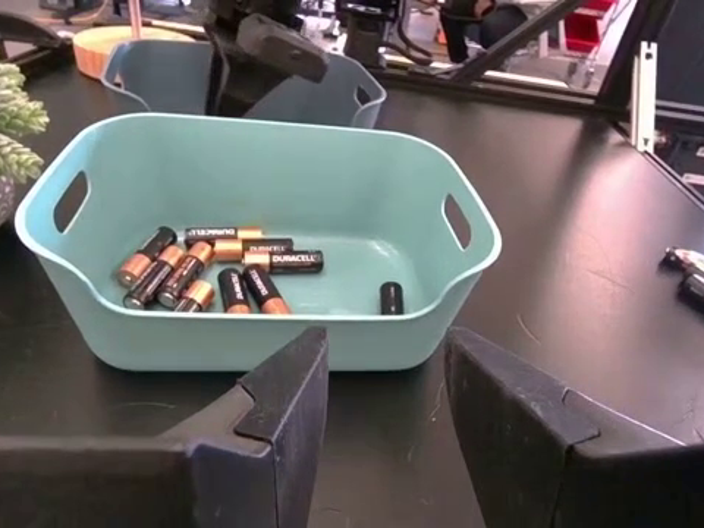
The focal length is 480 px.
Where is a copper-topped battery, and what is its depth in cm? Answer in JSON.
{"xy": [160, 241], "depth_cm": 31.8}
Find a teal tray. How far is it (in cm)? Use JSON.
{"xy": [346, 189], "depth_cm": 33.4}
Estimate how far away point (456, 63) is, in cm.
73.7
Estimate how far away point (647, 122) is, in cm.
58.1
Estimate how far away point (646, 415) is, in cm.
25.7
